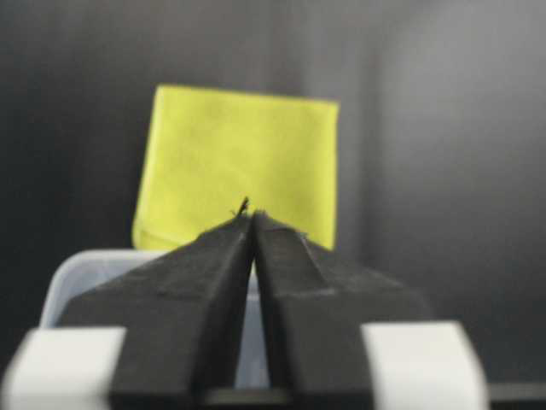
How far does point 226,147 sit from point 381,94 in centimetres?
13.9

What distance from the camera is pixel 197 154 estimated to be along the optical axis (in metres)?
0.429

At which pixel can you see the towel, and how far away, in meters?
[240,163], 0.428 meters

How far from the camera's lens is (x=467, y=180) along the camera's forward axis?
430 millimetres

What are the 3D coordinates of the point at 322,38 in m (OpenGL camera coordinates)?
(0.051, 0.141, -0.468)

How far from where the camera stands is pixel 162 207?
415 mm

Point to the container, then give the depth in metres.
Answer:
(78, 273), 0.354 metres

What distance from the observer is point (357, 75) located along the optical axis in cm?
45.9

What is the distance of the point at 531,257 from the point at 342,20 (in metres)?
0.249

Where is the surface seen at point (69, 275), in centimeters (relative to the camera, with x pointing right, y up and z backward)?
(-12.5, -4.7, -34.8)

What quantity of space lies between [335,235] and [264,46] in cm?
17.6

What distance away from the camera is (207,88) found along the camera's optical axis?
0.451m

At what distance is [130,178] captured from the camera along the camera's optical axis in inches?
16.62

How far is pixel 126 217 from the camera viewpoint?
0.412 m

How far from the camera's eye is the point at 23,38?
18.15 inches

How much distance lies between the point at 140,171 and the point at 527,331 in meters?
0.311
